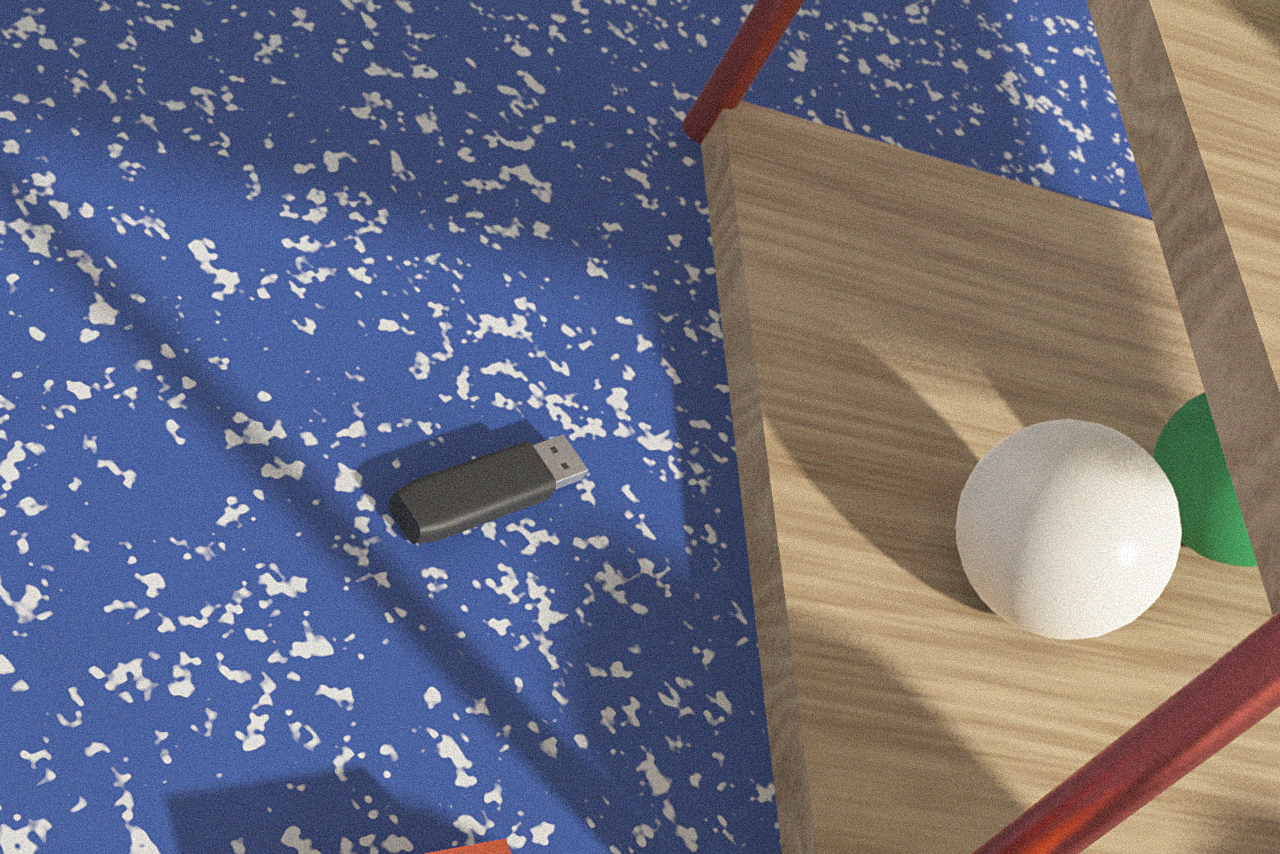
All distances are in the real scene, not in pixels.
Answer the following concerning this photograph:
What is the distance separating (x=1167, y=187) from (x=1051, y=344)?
223 mm

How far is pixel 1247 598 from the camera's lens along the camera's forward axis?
0.560 meters

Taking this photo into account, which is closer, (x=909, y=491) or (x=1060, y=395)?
(x=909, y=491)

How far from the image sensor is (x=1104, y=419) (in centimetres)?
58.1

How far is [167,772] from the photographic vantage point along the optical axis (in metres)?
0.407

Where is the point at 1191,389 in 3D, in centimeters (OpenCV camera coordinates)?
(17.3, -1.2, 60.8)

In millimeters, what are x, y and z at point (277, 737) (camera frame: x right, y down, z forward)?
(-79, 68, 423)

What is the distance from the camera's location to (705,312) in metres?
0.560

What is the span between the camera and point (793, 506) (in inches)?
19.92

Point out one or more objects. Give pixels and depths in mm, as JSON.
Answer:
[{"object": "ball", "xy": [1068, 529], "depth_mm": 474}]

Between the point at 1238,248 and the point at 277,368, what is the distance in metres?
0.239

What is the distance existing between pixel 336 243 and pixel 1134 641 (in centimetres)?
24.1

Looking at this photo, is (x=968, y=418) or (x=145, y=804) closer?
(x=145, y=804)

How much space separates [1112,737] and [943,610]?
0.055 m

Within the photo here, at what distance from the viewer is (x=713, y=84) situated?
589 millimetres

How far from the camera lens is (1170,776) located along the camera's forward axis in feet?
1.097

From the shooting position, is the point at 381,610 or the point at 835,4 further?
the point at 835,4

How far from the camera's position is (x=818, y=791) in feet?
1.492
